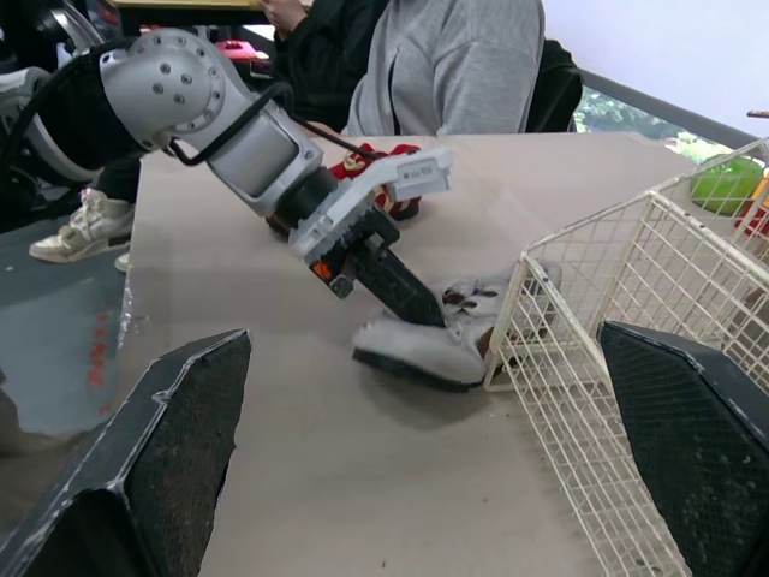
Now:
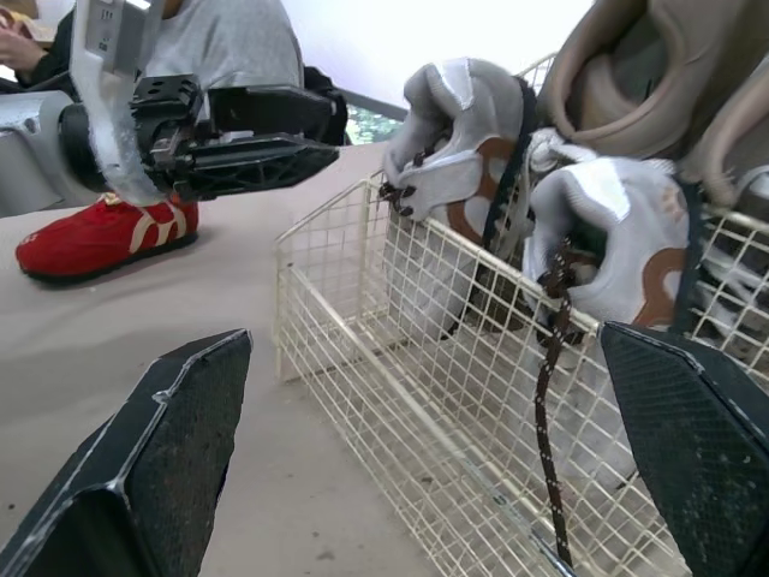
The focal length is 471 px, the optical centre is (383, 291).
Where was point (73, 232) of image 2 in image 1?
hidden
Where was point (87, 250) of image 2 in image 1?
hidden
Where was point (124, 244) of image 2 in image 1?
hidden
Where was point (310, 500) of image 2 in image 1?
[514, 537]
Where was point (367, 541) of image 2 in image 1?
out of view
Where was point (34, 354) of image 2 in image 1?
[270, 302]
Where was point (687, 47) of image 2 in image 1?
out of view
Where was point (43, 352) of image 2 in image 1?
[277, 303]
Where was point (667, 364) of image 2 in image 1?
on the gripper
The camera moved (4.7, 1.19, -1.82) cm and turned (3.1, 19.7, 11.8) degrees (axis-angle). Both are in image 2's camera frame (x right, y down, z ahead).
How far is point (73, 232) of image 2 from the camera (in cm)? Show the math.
Same point in image 1: hidden, so can't triangulate
Depth by eye ≈ 39.1 cm
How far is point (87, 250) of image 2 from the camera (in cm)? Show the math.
Same point in image 1: hidden, so can't triangulate
Depth by eye ≈ 39.1 cm
